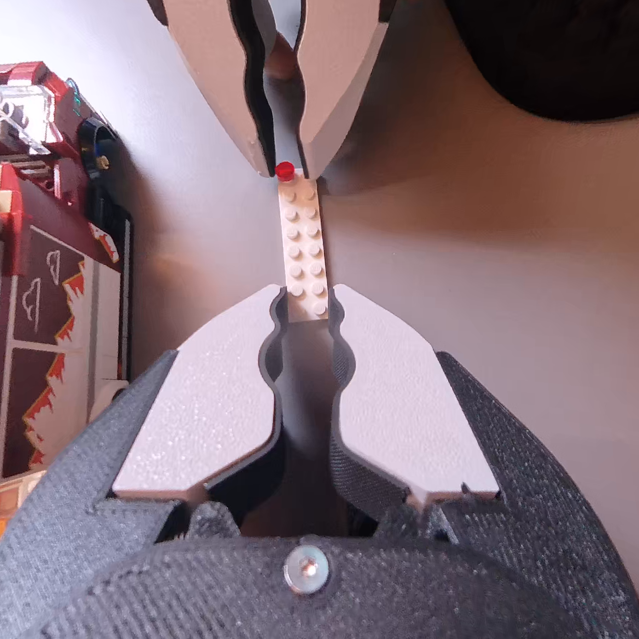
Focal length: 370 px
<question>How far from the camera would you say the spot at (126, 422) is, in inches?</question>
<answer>About 2.9 inches.</answer>
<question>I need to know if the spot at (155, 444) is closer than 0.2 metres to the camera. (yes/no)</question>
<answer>Yes.</answer>
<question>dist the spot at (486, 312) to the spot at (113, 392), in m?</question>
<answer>About 0.140 metres.</answer>
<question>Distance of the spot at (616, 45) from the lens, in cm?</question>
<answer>About 14.6 centimetres.</answer>
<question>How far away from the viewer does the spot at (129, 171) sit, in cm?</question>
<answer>About 15.8 centimetres.</answer>
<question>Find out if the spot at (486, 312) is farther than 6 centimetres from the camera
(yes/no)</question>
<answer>Yes.</answer>
